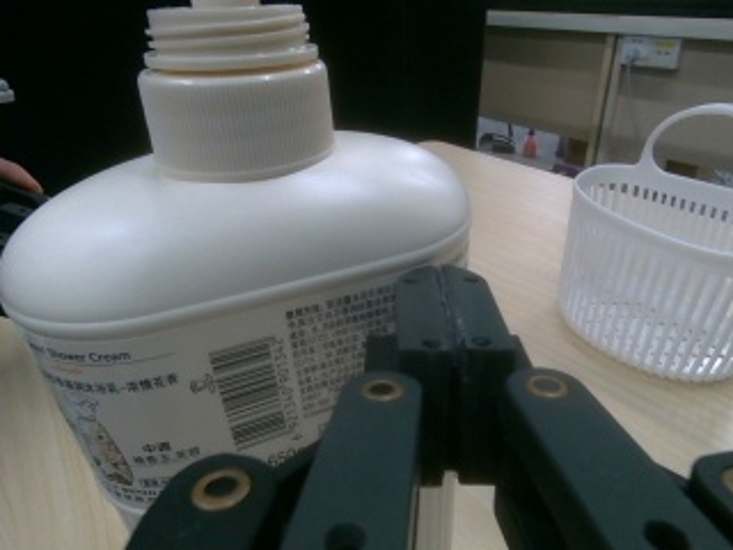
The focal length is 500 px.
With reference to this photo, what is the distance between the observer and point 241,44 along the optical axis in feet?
0.309

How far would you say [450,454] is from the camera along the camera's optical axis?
0.080 meters

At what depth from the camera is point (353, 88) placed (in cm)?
122.1

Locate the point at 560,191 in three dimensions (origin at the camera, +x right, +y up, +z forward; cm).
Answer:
(21.6, 9.3, 54.3)

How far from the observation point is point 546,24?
5.101 ft

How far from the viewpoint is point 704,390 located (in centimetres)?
28.0

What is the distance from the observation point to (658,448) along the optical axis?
0.249 m

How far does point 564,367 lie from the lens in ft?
0.999

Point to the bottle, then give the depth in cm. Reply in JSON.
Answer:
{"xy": [239, 287], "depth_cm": 9.7}

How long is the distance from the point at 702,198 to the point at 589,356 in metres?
0.124

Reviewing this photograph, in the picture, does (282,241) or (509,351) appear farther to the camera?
(282,241)

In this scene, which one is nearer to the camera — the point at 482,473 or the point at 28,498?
the point at 482,473

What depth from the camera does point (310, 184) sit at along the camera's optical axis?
0.104 m

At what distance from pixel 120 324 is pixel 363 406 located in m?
0.052

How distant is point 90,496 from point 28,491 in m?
0.033

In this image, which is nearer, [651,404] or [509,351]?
[509,351]

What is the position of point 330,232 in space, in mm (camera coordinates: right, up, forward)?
(-7, 9, 102)

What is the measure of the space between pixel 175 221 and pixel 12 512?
0.236 metres
